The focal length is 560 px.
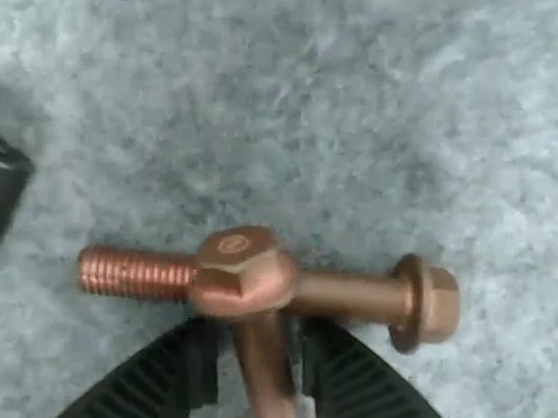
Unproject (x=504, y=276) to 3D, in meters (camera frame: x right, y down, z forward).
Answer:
(0.050, 0.015, 0.128)

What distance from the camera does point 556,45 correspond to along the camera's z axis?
11.9cm

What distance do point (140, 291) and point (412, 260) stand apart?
5.5cm

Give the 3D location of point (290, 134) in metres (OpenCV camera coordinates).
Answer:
(0.002, -0.015, 0.114)

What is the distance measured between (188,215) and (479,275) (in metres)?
0.066

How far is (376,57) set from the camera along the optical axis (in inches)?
4.50

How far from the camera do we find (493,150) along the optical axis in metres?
0.121

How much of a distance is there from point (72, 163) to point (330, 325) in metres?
0.062

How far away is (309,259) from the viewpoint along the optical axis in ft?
0.393

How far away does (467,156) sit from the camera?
121mm

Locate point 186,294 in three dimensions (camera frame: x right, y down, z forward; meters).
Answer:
(-0.018, 0.017, 0.109)

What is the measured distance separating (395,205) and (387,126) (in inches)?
0.66

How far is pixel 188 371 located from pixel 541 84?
0.093 meters

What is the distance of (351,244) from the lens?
0.121 metres

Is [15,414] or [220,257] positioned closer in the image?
[220,257]

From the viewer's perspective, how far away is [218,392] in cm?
12.3

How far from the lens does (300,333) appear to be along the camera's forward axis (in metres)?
0.118

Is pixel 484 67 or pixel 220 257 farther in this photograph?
pixel 484 67

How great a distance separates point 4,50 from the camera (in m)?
0.104
